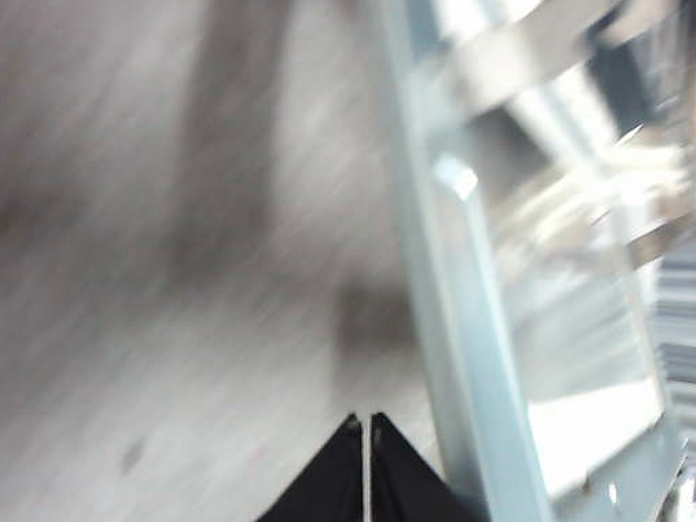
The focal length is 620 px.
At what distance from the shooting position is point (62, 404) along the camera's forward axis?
12.9 cm

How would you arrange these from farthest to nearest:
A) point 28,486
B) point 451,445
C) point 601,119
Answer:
1. point 601,119
2. point 28,486
3. point 451,445

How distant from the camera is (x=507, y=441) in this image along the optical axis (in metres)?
0.109

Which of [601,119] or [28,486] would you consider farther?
[601,119]

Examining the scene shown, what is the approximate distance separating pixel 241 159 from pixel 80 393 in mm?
71

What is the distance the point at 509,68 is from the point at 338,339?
0.104m

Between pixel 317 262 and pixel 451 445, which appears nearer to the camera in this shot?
pixel 451 445

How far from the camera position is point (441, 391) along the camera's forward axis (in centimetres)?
10.5

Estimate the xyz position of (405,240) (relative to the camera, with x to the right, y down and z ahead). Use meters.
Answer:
(0.010, -0.004, 0.112)

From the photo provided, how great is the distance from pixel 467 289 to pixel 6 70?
3.61 inches

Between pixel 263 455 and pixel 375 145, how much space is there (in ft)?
0.370

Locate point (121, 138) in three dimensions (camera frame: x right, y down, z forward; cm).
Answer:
(-4.8, -2.6, 13.7)

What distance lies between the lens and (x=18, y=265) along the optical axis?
12.0 centimetres

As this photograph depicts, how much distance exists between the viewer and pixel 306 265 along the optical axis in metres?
0.194

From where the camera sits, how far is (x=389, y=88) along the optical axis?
11.9 cm

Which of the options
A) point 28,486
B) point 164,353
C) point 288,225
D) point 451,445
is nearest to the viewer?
point 451,445

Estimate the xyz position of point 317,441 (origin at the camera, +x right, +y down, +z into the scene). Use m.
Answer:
(-0.010, 0.059, 0.204)

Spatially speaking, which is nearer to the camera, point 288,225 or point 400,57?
point 400,57

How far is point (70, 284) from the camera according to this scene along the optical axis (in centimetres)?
12.9

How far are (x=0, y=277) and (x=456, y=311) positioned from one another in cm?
8.3

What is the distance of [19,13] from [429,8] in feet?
0.281

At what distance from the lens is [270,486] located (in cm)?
18.5

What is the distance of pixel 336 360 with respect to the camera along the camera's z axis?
0.211 m
